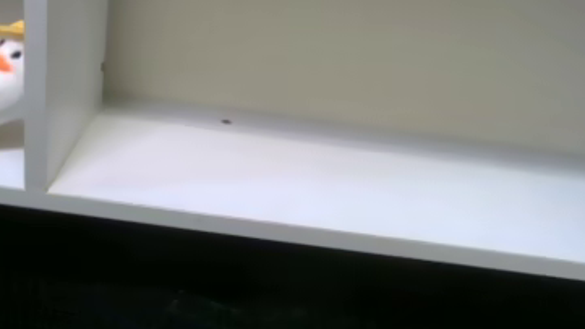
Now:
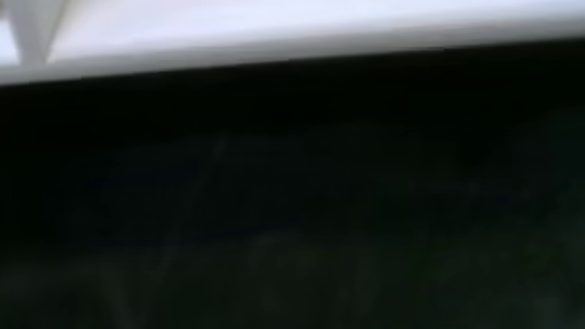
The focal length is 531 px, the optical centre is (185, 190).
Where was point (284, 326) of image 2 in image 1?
out of view
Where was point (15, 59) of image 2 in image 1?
[20, 184]
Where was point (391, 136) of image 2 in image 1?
[331, 326]
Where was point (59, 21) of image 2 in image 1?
[64, 163]
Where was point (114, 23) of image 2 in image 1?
[111, 175]
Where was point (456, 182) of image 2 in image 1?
out of view
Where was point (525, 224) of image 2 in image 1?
out of view
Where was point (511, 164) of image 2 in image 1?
out of view
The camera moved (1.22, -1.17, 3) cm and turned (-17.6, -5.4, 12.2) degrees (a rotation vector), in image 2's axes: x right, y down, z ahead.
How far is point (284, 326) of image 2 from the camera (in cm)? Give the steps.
Match in image 1: out of view, so can't triangulate
Depth by eye ~ 24.2 cm
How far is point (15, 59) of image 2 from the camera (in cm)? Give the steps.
Match in image 1: (20, 184)
Lens distortion: small
Corrected for the turn = (20, 184) rotated by (17.6, 5.4, -12.2) degrees = (53, 50)
Shift in x = 53 - 15 = 38 px
Pixels from centre = 53 - 185 = -132 px
Depth = (focal length * move right - pixels from centre * move ahead) / shift = (531 * 1.22 - (-132) * 3) / 38 = (647.82 - (-396)) / 38 = 1043.82 / 38 = 27.5 cm
